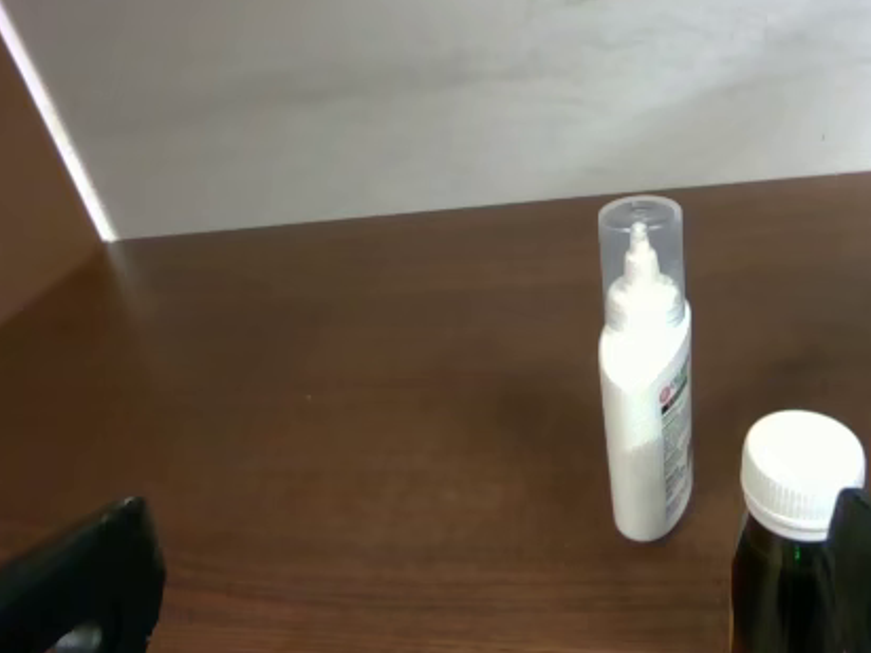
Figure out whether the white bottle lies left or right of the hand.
Hmm, right.
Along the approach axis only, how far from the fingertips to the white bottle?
About 142mm.
